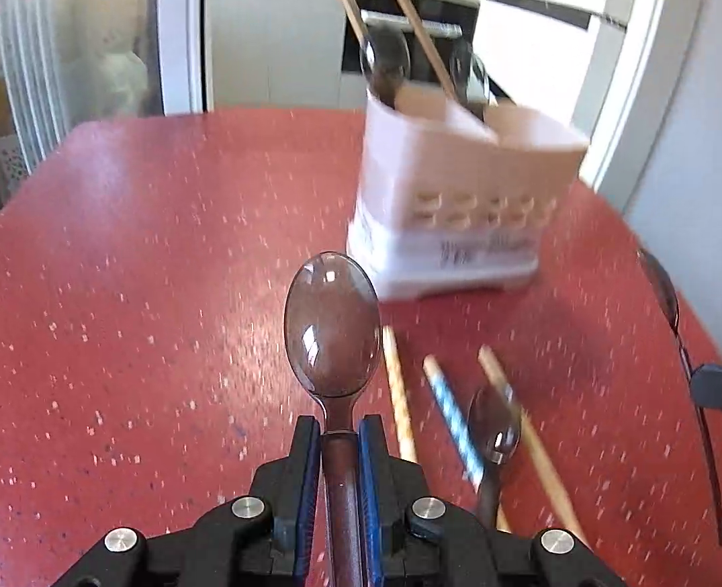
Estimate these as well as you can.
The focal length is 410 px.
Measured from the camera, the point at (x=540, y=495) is 194 millimetres away.
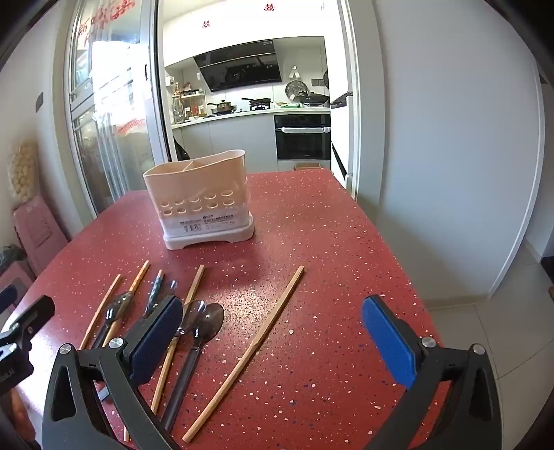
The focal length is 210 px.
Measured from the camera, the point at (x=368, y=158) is 464 millimetres away.
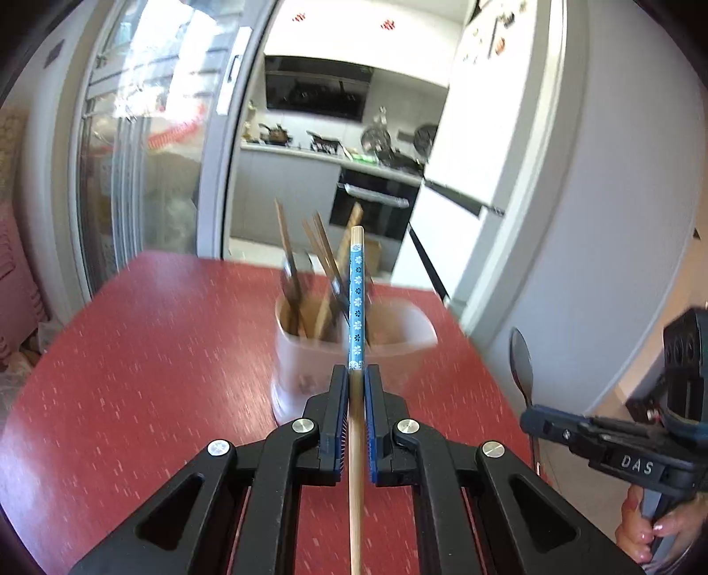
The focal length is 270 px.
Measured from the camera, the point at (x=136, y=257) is 477 millimetres away.
